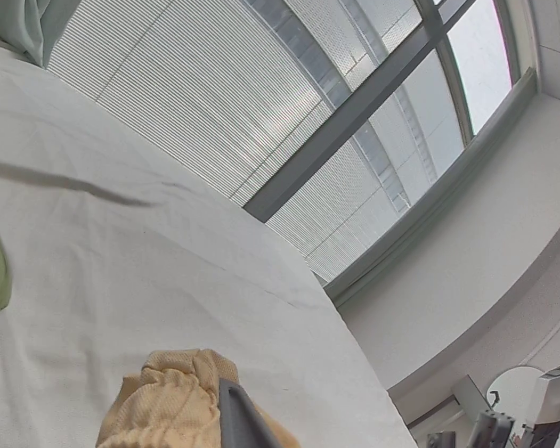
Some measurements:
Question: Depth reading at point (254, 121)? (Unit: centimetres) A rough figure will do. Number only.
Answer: 131

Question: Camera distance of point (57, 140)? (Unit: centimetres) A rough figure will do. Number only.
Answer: 44

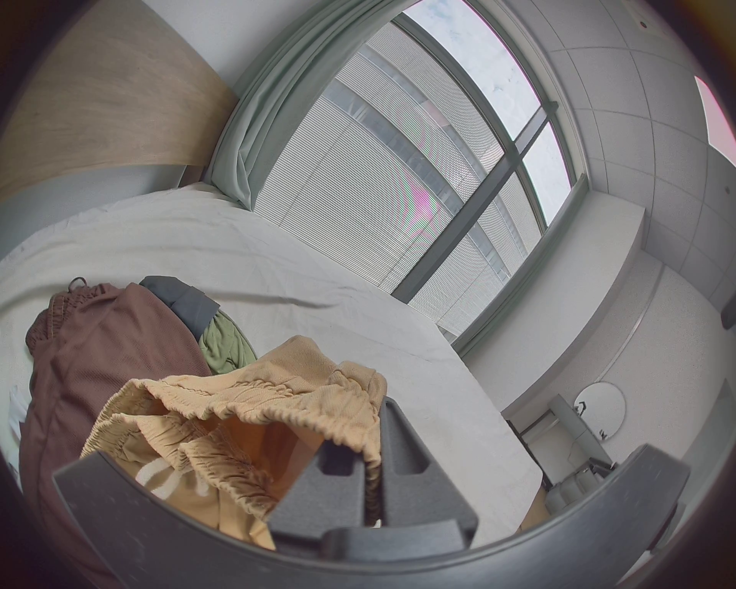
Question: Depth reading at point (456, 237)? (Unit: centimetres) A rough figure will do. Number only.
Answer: 143

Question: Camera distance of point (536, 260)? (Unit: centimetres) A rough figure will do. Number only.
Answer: 169

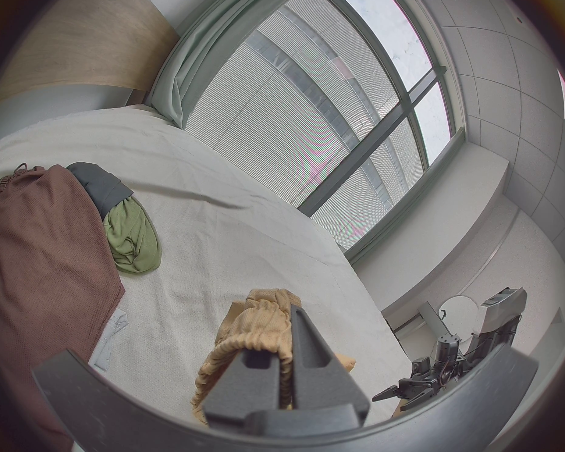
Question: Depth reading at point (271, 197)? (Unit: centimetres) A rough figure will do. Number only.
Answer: 109

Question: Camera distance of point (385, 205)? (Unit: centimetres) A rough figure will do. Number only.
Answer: 178

